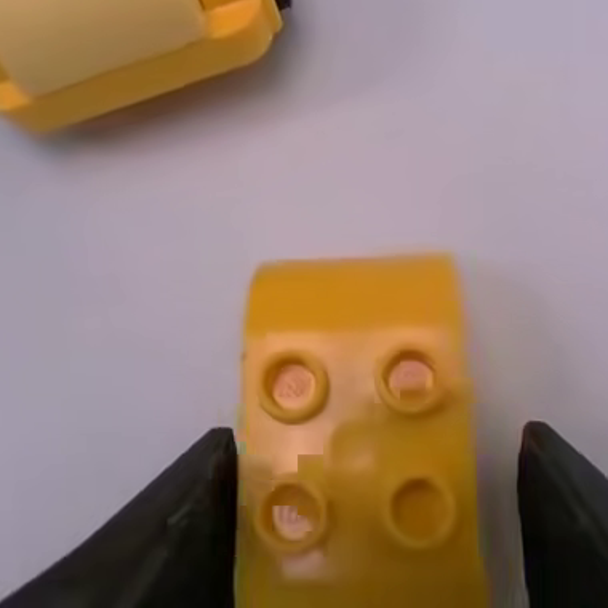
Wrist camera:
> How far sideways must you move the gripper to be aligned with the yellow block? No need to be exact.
3 mm to the left
